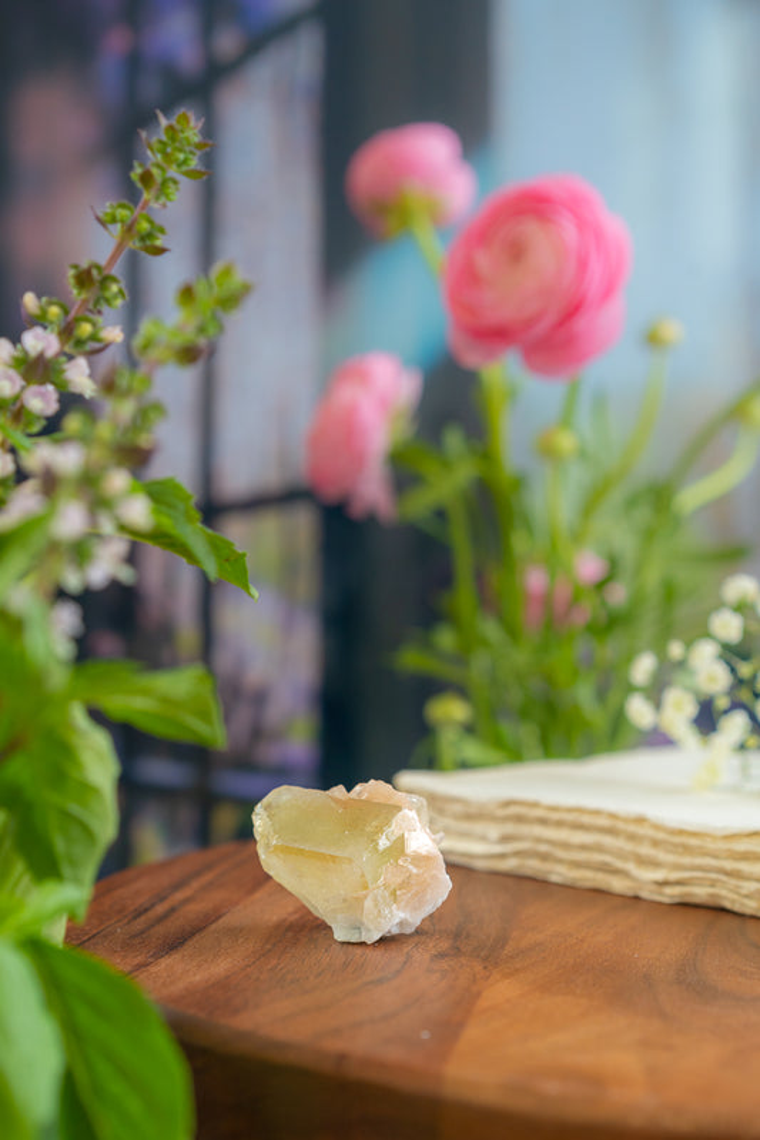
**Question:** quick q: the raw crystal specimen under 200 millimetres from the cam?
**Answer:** no

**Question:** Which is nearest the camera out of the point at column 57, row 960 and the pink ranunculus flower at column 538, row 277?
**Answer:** the point at column 57, row 960

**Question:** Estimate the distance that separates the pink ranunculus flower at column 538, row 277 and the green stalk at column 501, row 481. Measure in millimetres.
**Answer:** 81 millimetres

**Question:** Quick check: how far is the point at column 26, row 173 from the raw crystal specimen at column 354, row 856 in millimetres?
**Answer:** 409 millimetres

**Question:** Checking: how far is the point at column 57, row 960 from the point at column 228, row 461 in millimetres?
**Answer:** 418 millimetres

